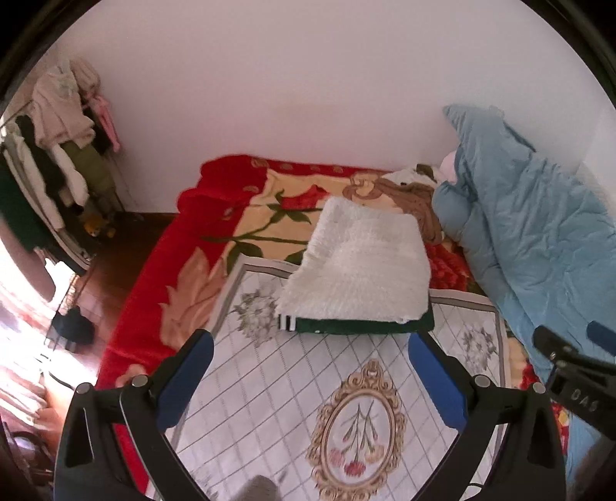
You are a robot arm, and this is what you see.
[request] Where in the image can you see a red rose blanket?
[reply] (162, 293)
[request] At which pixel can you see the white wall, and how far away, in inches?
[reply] (289, 77), 27.5in
